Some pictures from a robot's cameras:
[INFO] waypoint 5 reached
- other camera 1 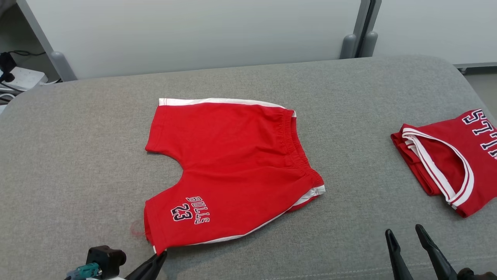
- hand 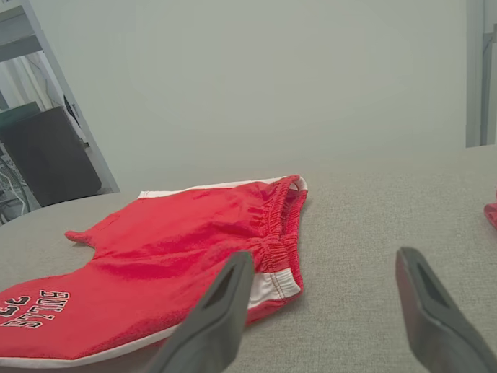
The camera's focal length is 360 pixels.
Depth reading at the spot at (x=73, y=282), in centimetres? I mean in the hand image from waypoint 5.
approx. 37.1 centimeters
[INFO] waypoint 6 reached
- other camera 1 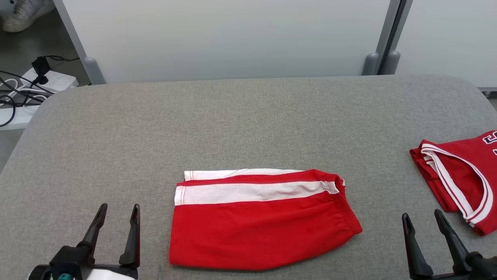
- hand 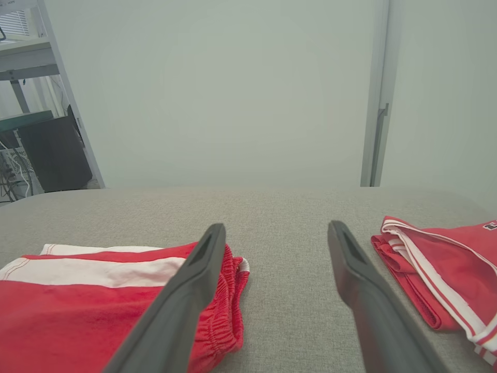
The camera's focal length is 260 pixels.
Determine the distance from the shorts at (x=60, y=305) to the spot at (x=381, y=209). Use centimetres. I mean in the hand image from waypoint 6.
approx. 44.6 centimeters
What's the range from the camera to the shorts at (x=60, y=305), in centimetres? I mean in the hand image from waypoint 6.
approx. 27.0 centimeters
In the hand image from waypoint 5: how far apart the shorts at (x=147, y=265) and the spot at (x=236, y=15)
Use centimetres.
approx. 64.6 centimeters
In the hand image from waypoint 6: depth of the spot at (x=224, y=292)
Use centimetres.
approx. 22.8 centimeters
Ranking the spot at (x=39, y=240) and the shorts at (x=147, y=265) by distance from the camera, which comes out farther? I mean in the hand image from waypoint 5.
the spot at (x=39, y=240)
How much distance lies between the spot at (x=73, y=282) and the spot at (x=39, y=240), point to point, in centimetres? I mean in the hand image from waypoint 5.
approx. 23.2 centimeters
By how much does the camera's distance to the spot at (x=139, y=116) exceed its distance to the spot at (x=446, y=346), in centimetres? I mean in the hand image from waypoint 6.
approx. 71.3 centimeters
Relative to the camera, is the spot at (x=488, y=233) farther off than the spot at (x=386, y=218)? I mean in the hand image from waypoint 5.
nope
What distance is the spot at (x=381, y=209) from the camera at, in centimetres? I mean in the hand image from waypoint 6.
approx. 40.3 centimeters
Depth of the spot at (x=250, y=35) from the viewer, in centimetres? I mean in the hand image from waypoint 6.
approx. 74.1 centimeters
